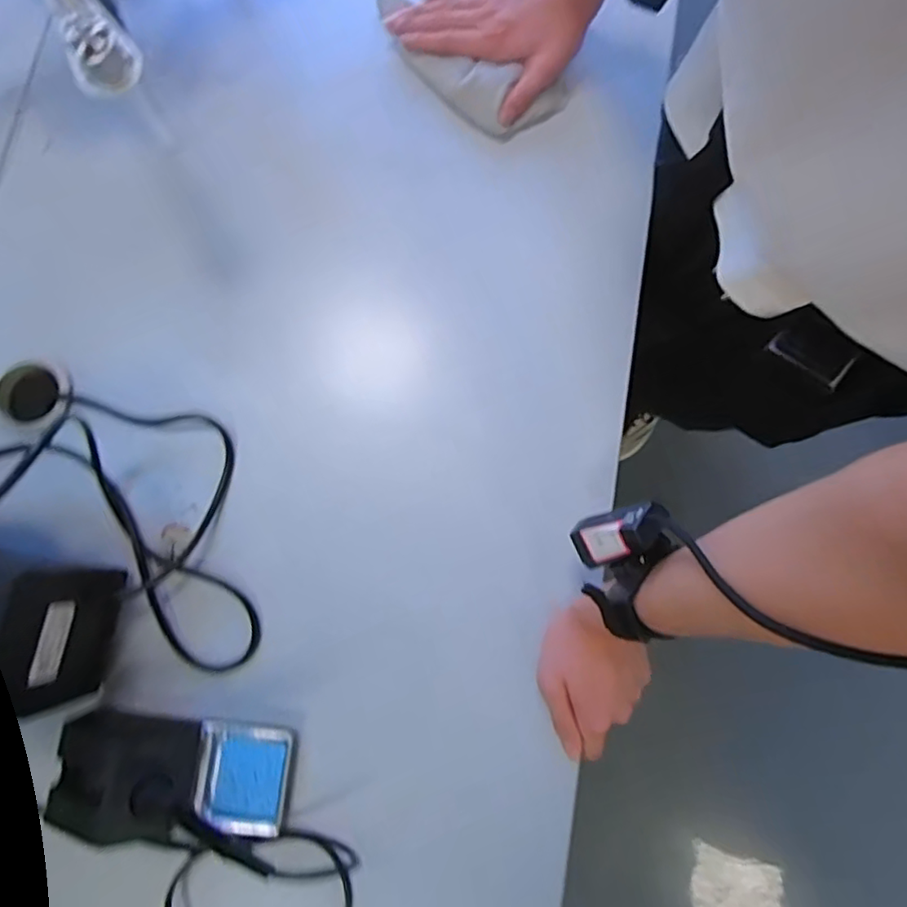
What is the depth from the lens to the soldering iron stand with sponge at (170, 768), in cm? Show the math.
Edges: (60, 772), (287, 799)
Physical size parallel to the image plane ≈ 15.9 cm
Apparent size = √((287 − 60)² + (799 − 772)²) = 229 px
Focal length ≈ 610 px
Distance from the camera = focal length × physical size / apparent size = 610 × 15.9 / 229 = 42.4 cm
